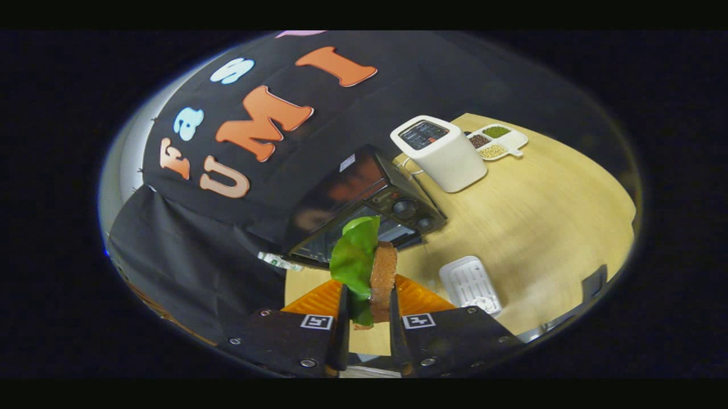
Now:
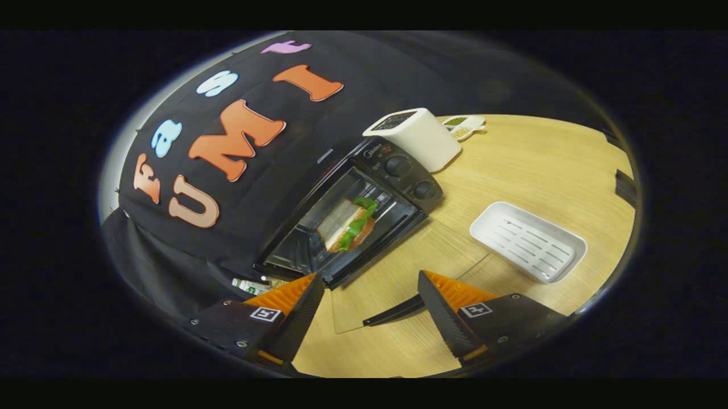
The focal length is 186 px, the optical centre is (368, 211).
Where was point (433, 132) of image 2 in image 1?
[460, 156]
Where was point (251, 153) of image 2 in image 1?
[279, 137]
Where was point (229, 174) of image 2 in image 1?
[258, 155]
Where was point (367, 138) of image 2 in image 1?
[379, 179]
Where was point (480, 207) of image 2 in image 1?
[470, 246]
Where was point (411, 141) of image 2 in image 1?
[430, 168]
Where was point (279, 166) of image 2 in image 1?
[308, 149]
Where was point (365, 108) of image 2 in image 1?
[399, 96]
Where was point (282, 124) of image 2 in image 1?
[309, 110]
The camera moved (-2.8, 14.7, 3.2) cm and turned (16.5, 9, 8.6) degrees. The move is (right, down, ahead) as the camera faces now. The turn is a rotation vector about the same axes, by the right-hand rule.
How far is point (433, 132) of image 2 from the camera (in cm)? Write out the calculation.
Same point in image 1: (460, 156)
Lens distortion: too large to triangulate
Depth ≈ 32.4 cm
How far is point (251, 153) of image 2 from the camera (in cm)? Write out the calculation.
Same point in image 1: (279, 137)
Lens distortion: too large to triangulate
Depth ≈ 52.7 cm
